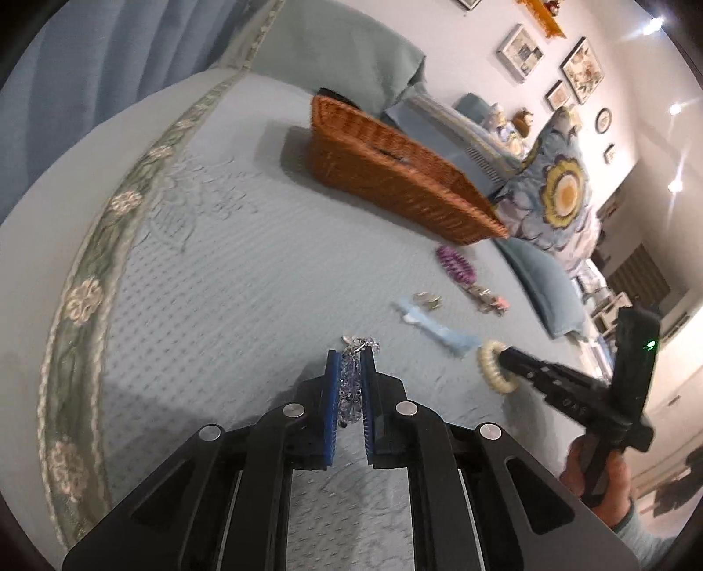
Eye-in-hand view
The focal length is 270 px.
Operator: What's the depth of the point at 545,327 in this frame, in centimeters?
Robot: The point at 545,327 has a depth from the camera of 43.4 cm.
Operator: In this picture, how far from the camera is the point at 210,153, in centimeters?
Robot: Looking through the camera, the point at 210,153 is about 21.4 cm away.
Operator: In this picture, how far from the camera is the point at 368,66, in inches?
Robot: The point at 368,66 sits 33.5 in from the camera.
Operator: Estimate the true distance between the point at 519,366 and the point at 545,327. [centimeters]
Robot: The distance separating the point at 519,366 and the point at 545,327 is roughly 32.6 cm.
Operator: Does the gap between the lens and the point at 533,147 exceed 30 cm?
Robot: Yes.
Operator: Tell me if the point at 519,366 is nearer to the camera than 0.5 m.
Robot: Yes.
